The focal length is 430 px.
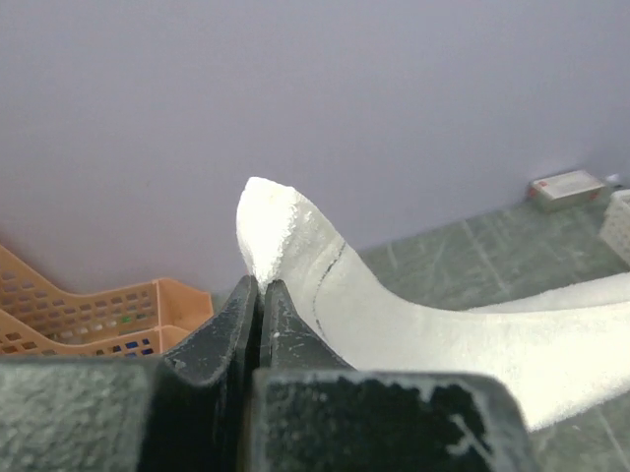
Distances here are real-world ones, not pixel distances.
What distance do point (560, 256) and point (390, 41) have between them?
447 mm

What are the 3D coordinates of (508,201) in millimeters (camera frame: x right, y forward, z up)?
(355, 810, 64)

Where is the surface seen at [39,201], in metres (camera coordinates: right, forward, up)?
(-0.320, 0.469, 0.041)

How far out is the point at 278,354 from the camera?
0.268ft

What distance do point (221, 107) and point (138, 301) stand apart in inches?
11.35

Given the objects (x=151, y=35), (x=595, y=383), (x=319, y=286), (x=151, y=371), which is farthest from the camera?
(x=151, y=35)

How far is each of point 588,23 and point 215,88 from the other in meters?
0.539

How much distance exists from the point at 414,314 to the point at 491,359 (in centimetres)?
4.9

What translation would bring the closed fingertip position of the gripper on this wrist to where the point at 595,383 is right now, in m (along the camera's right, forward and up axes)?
(0.166, 0.086, -0.060)

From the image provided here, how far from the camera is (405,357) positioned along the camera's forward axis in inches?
7.90

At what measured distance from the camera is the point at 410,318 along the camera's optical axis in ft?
0.679

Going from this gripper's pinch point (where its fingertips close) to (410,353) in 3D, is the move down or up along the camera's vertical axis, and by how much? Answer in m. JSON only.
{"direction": "down", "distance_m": 0.037}

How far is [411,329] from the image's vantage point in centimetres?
20.6

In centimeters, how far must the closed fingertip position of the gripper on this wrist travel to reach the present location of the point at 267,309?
3.7

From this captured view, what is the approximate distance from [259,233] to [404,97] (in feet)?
1.602

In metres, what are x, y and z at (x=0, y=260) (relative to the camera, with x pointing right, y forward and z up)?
(-0.364, 0.462, -0.028)

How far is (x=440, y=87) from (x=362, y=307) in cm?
48.6

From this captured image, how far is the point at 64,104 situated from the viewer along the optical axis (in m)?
0.420

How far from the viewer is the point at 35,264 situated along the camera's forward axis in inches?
20.25

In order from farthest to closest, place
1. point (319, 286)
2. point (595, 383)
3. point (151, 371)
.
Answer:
point (595, 383)
point (319, 286)
point (151, 371)

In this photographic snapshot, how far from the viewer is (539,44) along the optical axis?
2.021 feet

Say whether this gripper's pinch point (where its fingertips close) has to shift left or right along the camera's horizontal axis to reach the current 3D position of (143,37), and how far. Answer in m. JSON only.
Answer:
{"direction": "left", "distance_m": 0.156}

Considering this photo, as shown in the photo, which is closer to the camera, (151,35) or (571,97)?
(151,35)

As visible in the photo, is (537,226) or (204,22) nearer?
(204,22)

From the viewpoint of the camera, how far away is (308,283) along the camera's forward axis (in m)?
0.178

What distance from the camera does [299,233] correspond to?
16.4 cm

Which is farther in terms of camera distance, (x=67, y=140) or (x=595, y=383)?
(x=67, y=140)
